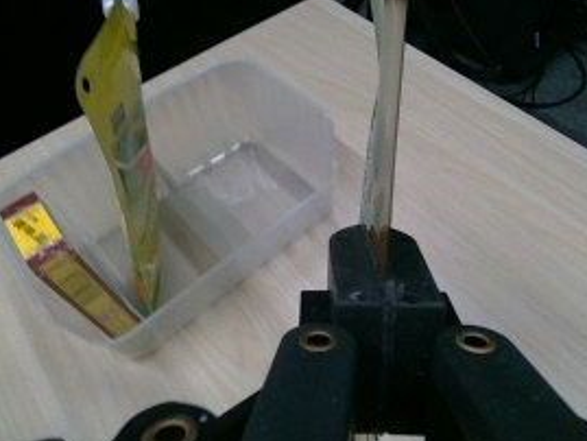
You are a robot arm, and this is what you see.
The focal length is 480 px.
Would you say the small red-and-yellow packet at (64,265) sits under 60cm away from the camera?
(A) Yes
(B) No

A

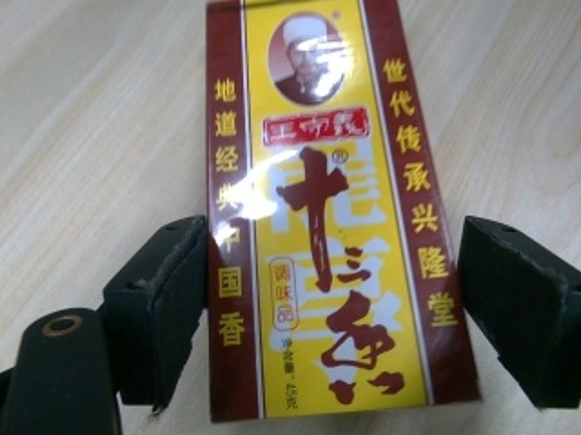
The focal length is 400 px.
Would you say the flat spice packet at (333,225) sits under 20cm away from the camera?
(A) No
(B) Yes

B

